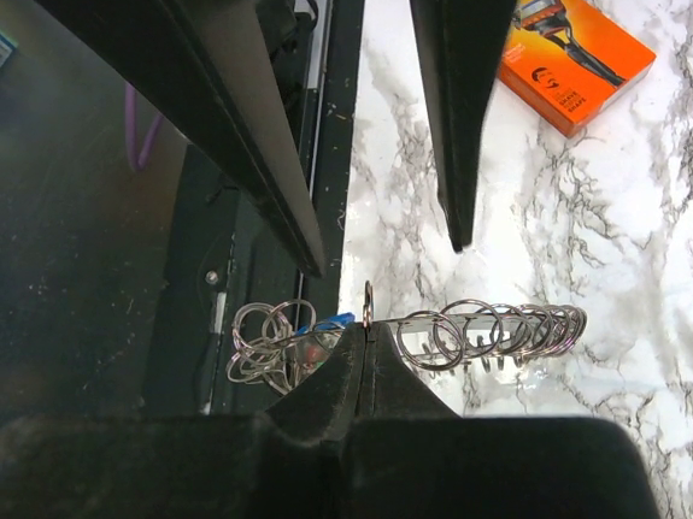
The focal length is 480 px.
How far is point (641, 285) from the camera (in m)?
0.377
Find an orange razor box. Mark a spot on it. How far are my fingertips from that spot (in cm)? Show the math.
Where the fingertips would meet: at (369, 333), depth ≈ 14.9 cm
Orange razor box: at (569, 60), depth ≈ 41.6 cm
Ahead = object depth - fingertip depth = 41.6 - 14.9 = 26.7 cm
Right of the fingertips ≈ 16.6 cm
Down from the fingertips ≈ -20.6 cm
Straight-line distance = √(ahead² + right² + down²) = √(26.7² + 16.6² + (-20.6)²) = 37.6 cm
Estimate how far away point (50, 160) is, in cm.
47.6
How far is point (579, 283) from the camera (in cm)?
38.3
